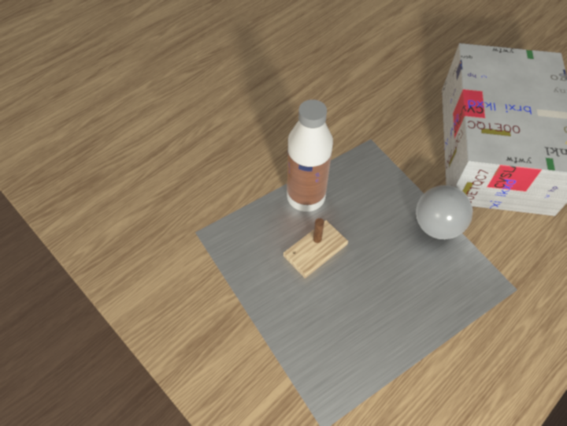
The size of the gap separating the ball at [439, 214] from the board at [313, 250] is 9.0 centimetres.
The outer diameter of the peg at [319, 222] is 1.1 centimetres.
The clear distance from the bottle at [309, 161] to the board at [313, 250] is 2.5 centimetres.
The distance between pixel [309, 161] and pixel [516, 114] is 28.1 centimetres.
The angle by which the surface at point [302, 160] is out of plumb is 0°.
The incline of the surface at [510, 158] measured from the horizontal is 0°.
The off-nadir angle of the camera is 32°.
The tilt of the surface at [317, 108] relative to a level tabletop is 0°.
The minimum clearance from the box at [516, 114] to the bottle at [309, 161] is 16.2 centimetres.
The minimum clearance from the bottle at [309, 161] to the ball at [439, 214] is 11.6 centimetres.
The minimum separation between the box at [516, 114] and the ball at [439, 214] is 0.7 centimetres.
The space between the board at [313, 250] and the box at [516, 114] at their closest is 15.1 centimetres.
